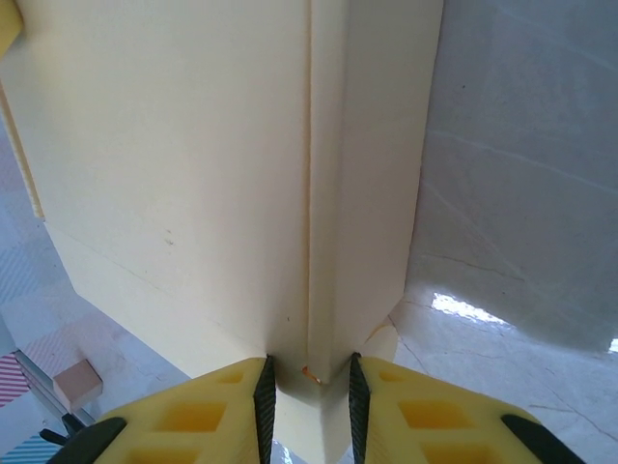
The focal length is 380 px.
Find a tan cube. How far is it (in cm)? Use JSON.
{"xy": [78, 384], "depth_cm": 34.5}
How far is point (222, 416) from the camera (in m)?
0.063
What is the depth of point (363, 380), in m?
0.075
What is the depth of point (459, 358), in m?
0.108
